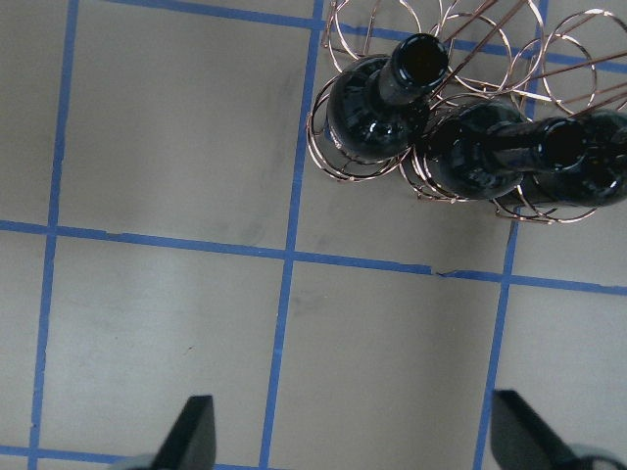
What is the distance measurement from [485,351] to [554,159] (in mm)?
321

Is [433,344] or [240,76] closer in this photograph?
[240,76]

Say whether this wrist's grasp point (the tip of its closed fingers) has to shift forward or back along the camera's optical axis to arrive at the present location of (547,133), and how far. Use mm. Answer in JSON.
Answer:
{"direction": "forward", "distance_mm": 69}

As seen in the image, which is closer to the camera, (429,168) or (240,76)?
(429,168)

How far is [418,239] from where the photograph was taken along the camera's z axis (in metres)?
0.48

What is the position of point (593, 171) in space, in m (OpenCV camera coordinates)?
(0.191, -0.042, 0.315)

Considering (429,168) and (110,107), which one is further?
(110,107)

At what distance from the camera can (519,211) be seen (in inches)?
18.83

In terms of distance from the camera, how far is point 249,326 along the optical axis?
480mm

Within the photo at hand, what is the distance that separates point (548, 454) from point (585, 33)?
506 mm

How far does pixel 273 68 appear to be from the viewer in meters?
0.46

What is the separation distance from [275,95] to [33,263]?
303 millimetres

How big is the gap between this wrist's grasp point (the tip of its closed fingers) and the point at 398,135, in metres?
0.19

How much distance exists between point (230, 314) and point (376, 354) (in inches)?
6.40

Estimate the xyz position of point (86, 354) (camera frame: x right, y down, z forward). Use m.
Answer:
(-0.243, 0.129, 0.473)

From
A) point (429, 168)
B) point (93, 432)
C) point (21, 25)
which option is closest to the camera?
point (429, 168)

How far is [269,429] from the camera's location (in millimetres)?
490

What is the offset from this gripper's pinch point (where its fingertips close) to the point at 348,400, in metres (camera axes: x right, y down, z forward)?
(0.021, 0.124, 0.333)

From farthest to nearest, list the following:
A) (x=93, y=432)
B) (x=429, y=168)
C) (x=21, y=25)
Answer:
(x=93, y=432), (x=21, y=25), (x=429, y=168)

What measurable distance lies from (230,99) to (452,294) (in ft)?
1.02

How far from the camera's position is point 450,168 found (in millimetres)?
322

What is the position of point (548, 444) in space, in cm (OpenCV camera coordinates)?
(5.7, 5.3, 11.2)

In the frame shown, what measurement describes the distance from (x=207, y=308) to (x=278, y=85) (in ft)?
0.80

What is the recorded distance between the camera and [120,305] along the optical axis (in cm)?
47.1

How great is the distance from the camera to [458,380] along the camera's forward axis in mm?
497

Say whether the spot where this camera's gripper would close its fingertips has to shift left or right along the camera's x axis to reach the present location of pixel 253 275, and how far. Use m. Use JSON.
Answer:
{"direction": "left", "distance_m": 0.080}

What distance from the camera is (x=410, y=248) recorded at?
48.3 centimetres
